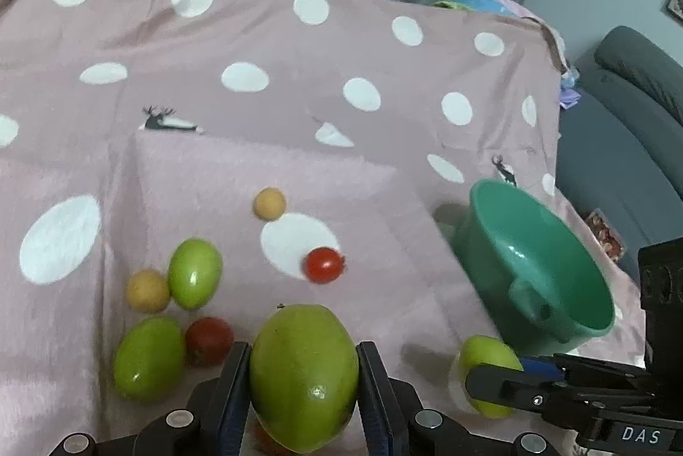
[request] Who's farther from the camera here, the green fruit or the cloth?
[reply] The cloth.
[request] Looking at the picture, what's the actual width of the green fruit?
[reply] 1.3in.
